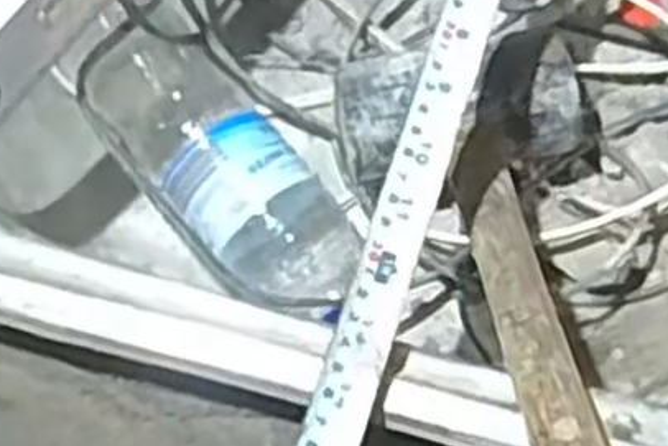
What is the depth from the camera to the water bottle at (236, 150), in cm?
58.5
